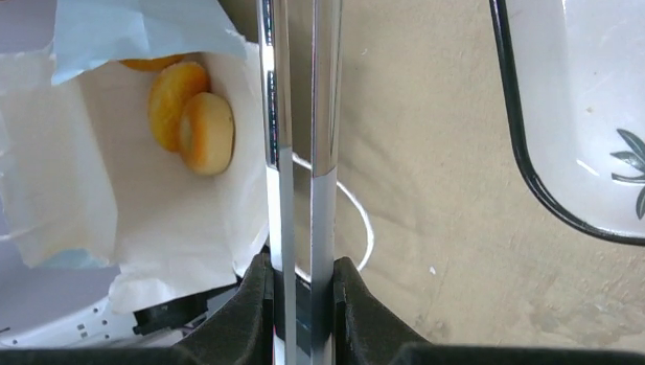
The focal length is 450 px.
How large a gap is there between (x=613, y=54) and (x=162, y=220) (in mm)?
399

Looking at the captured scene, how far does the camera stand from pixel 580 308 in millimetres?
227

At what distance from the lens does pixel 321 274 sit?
0.121m

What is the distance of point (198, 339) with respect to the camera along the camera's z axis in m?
0.078

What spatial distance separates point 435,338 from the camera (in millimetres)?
331

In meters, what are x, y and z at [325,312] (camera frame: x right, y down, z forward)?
(0.001, 0.034, 0.118)

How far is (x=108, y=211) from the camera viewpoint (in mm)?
394

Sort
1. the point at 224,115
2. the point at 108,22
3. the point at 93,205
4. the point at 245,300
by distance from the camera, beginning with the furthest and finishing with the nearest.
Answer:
the point at 224,115
the point at 93,205
the point at 108,22
the point at 245,300

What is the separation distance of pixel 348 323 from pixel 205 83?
0.437 meters

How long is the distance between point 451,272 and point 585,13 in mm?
170

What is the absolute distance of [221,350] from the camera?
0.072 meters

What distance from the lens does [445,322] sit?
0.316 metres

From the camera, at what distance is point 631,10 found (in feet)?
0.559

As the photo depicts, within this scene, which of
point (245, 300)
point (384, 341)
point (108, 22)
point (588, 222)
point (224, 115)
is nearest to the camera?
point (384, 341)

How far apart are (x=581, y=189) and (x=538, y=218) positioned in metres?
0.037

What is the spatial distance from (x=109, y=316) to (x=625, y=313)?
0.510 metres

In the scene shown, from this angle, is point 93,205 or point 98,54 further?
point 93,205

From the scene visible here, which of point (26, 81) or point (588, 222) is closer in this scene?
point (588, 222)

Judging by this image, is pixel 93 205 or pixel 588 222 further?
pixel 93 205

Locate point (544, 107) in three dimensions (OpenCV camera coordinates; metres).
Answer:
(0.097, -0.033, 0.202)

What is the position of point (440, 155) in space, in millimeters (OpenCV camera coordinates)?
(70, -16, 272)

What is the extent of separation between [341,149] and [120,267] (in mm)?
235

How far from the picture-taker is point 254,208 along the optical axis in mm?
420
